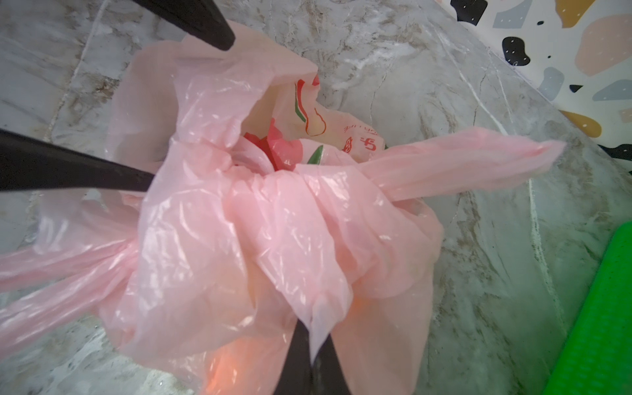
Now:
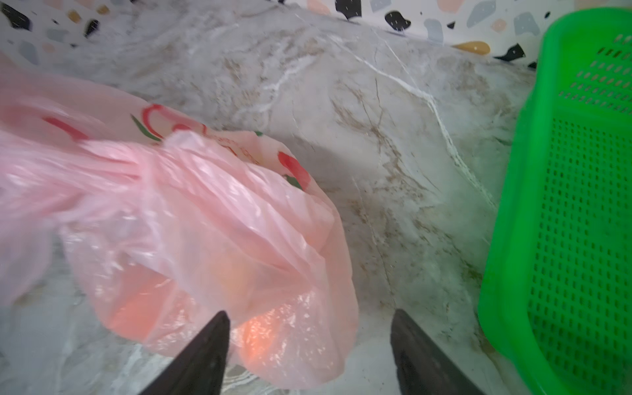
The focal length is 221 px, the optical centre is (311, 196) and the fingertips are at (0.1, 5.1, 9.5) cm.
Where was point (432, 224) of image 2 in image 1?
[492, 318]
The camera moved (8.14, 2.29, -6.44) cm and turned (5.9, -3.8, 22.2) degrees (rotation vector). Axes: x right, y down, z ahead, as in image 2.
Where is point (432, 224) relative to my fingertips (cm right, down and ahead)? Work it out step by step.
In image 1: (492, 318)
Lens distortion: small
With the camera's turn undone = (492, 318) rotated by (-5.9, 3.8, -22.2) degrees = (570, 266)
Disparity in x = 570 - 432 = 138 px
Pixels from centre = 570 - 311 = 259 px
Depth = (focal length * move right - pixels from centre * move ahead) / disparity = (221 * 8.14 - 259 * (-6.44)) / 138 = (1798.94 - (-1667.96)) / 138 = 3466.9 / 138 = 25.1 cm
Right of the camera: about 13.8 cm
Down from the camera: about 3.0 cm
Offset = (right, down, depth) - fingertips = (13.8, 3.0, 25.1) - (0.1, 5.1, 9.5) = (13.7, -2.1, 15.6) cm
Between the fingers? no
